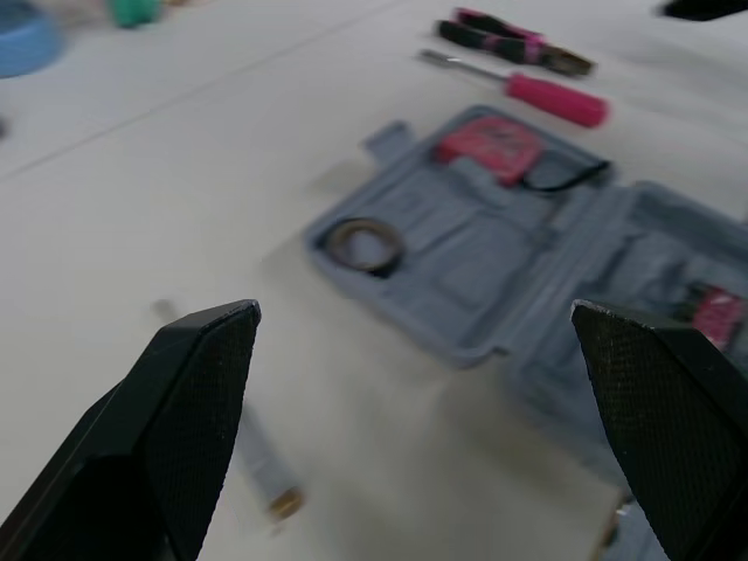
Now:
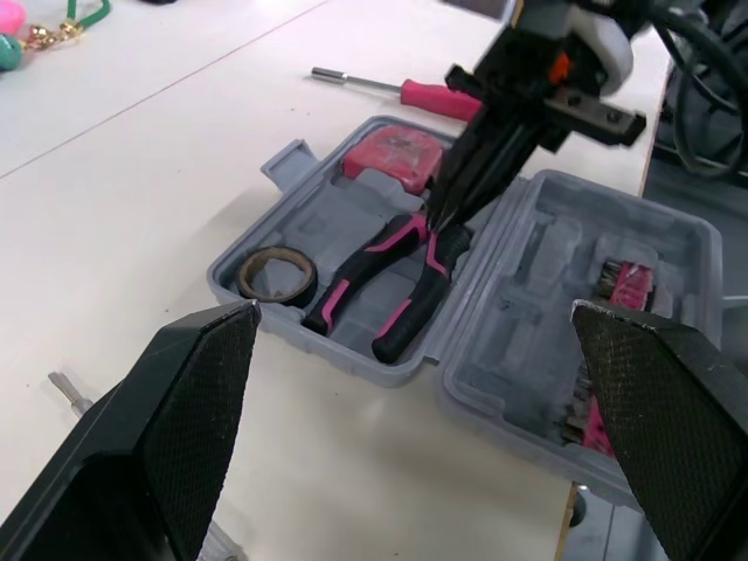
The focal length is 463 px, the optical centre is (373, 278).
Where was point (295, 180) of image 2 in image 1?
[391, 159]
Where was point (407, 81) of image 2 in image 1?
[514, 73]
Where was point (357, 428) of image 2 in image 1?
[420, 399]
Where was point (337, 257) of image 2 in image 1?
[423, 237]
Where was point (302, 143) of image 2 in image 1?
[402, 124]
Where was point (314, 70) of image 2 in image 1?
[425, 52]
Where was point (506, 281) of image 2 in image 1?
[586, 286]
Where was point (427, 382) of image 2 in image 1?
[493, 371]
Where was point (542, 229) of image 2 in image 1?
[631, 241]
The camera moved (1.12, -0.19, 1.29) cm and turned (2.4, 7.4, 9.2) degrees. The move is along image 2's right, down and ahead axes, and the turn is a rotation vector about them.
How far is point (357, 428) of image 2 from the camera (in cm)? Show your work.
Same point in image 1: (420, 399)
Lens distortion: small
Without the rotation = (420, 399) rotated by (-2.4, -7.4, -9.2) degrees = (381, 415)
Shift in x = 381 − 357 = 24 px
Pixels from centre = 381 − 373 = 8 px
Depth = (focal length × move right − pixels from centre × move ahead) / shift = (463 × 1.12 − 8 × 1.29) / 24 = (518.56 − 10.32) / 24 = 508.24 / 24 = 21.2 cm
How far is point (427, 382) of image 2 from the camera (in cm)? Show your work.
Same point in image 1: (493, 371)
Lens distortion: small
Without the rotation = (493, 371) rotated by (-2.4, -7.4, -9.2) degrees = (446, 373)
Shift in x = 446 − 427 = 19 px
Pixels from centre = 446 − 373 = 73 px
Depth = (focal length × move right − pixels from centre × move ahead) / shift = (463 × 1.12 − 73 × 1.29) / 19 = (518.56 − 94.17) / 19 = 424.39 / 19 = 22.3 cm
